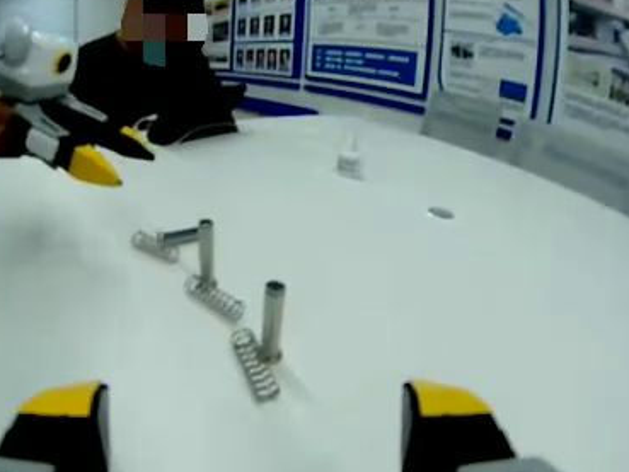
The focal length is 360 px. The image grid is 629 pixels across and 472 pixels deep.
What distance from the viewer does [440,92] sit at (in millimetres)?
1893

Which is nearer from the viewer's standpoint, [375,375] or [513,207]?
[375,375]

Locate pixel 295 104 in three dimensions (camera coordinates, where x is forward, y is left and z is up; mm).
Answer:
(3064, 145, 1171)

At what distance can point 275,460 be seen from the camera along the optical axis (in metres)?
0.16

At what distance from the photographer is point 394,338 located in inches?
9.96

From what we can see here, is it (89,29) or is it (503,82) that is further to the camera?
(89,29)

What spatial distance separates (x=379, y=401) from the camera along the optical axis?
0.20 m

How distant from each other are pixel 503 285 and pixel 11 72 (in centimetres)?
51.9

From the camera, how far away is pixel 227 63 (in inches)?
140.61

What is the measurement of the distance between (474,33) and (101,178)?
2.25 metres

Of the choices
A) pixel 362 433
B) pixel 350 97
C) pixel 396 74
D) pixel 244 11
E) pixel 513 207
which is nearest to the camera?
pixel 362 433

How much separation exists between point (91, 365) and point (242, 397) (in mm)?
99

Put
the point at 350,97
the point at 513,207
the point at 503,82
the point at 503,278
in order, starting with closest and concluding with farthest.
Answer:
the point at 503,278 < the point at 513,207 < the point at 503,82 < the point at 350,97

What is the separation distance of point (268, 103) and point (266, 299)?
11.198 ft

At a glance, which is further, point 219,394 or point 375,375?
point 375,375

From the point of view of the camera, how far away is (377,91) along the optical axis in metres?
2.43

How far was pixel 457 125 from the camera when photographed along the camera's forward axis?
6.096 feet

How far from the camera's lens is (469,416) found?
0.262 feet

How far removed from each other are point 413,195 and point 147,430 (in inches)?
18.98

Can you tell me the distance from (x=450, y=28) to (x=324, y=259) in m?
2.18

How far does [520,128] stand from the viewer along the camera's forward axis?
89.6cm

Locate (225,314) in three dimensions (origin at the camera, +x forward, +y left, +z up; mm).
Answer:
(250, 63, -57)

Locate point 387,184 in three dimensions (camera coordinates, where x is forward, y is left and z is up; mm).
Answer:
(572, -120, 81)
